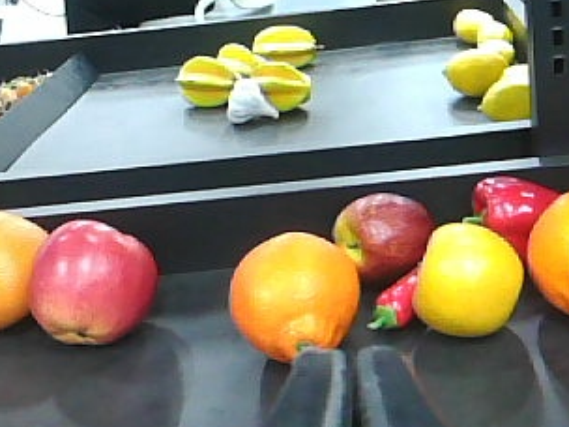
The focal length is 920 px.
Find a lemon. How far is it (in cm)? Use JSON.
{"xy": [470, 272], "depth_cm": 63.3}
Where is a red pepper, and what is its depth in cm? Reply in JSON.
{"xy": [508, 205], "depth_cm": 73.5}
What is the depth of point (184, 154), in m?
1.125
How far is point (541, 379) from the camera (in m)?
0.611
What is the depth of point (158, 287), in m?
0.806
